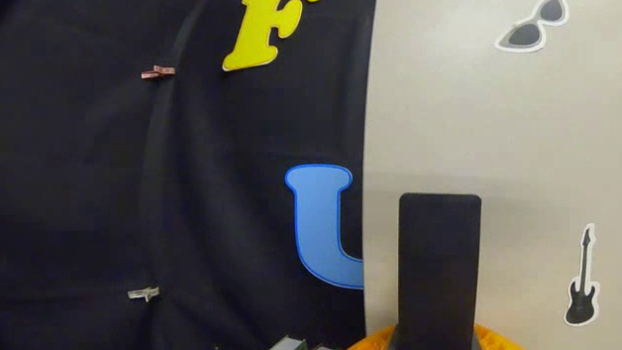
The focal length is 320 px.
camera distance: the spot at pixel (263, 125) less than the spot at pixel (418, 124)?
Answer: No.
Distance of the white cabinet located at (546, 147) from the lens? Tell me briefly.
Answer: Close to 12.8 centimetres.
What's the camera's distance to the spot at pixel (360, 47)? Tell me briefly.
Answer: Maybe 64.5 centimetres.
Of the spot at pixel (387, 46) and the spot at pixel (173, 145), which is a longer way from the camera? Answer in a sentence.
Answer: The spot at pixel (173, 145) is more distant.
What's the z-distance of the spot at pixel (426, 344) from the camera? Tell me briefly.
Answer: Roughly 10.8 centimetres from the viewpoint.
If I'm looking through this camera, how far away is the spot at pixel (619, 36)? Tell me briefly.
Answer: Approximately 10.8 centimetres.
